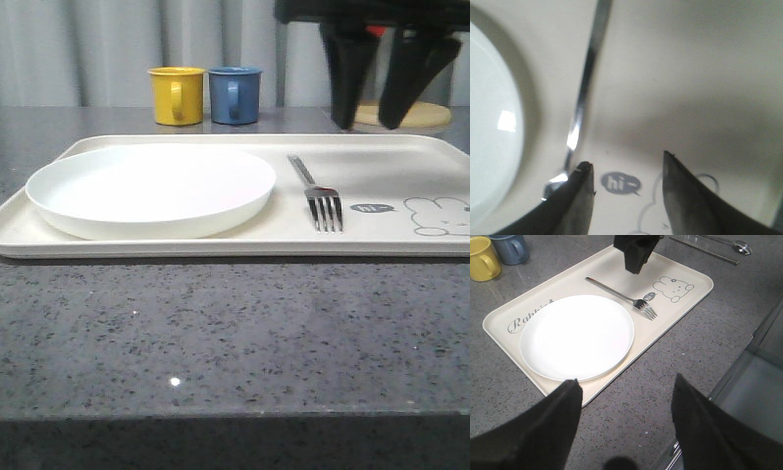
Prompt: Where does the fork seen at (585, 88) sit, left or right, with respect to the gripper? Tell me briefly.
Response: Should be left.

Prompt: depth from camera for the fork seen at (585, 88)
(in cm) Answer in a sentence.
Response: The depth is 17 cm.

